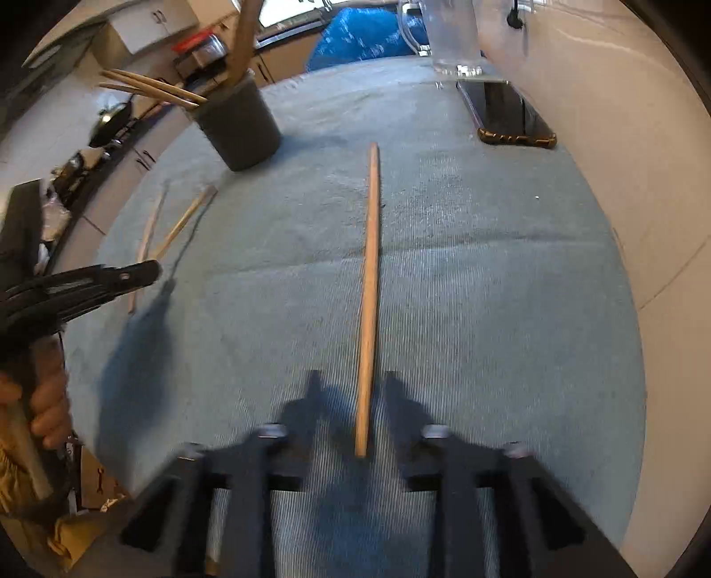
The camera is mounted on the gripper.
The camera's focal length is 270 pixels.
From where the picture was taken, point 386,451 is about 11.7 cm away.
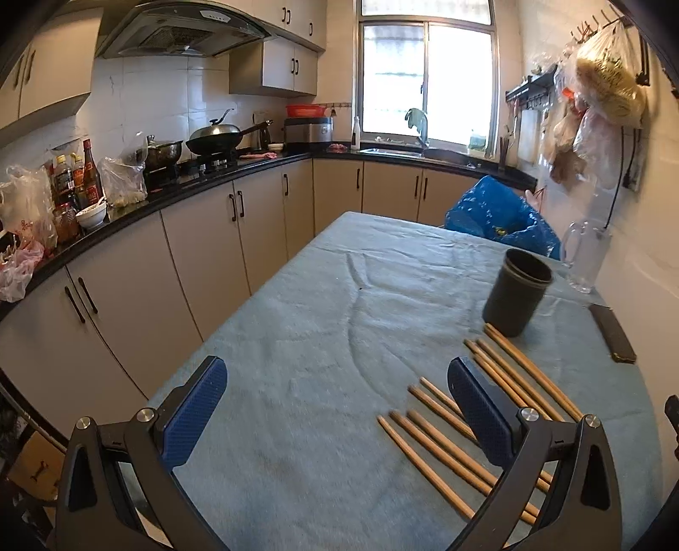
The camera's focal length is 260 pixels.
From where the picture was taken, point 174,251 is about 81.5 cm away.
